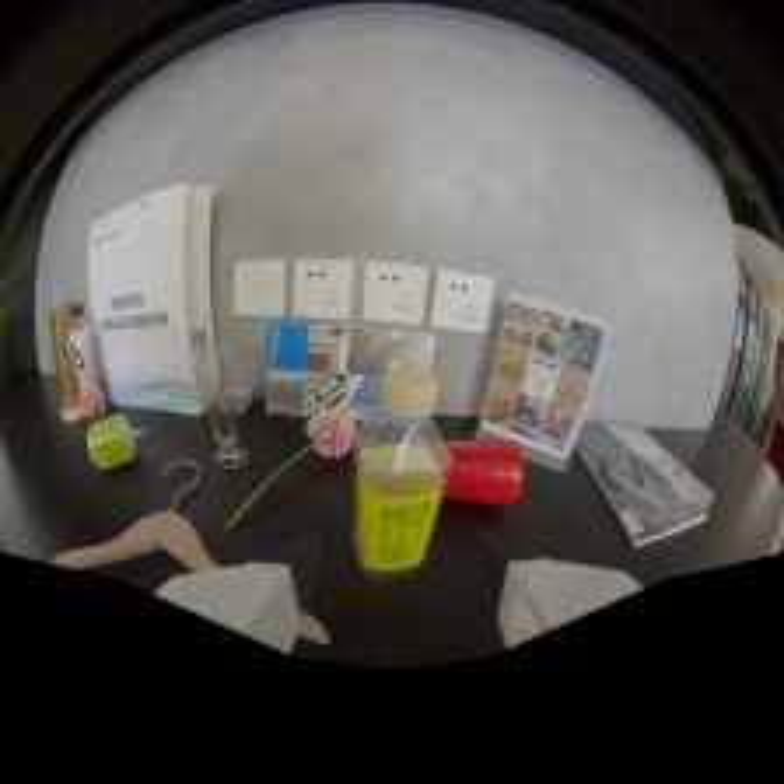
Provide the 3D position vector of the yellow bottle in the camera's frame, axes x right, y down, z forward, in metres. Answer: 0.005, 0.038, 0.171
Give three numbers, x, y, z, in metres: the position of the booklet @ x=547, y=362 relative to the camera, with axes x right, y down, z forward. Answer: 0.206, -0.042, 0.367
